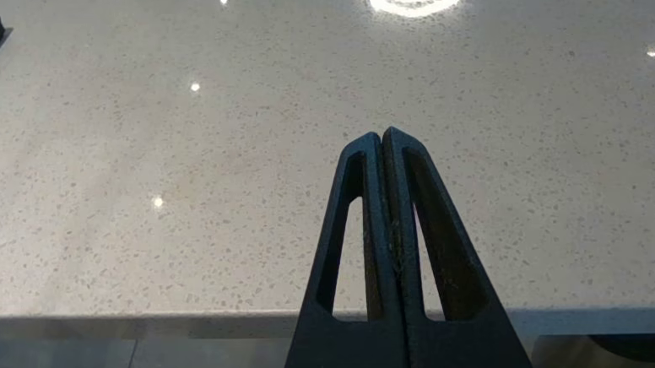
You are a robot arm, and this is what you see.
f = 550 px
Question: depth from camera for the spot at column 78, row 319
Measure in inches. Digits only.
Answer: 13.8

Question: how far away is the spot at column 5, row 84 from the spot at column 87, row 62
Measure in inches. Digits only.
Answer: 3.1

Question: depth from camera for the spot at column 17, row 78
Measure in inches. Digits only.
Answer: 20.7

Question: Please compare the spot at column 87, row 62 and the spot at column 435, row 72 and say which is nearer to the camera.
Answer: spot at column 435, row 72

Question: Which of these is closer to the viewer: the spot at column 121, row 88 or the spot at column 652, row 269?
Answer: spot at column 652, row 269

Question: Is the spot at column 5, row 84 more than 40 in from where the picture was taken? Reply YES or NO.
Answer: NO

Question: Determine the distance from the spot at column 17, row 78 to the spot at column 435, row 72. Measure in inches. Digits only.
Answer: 15.6

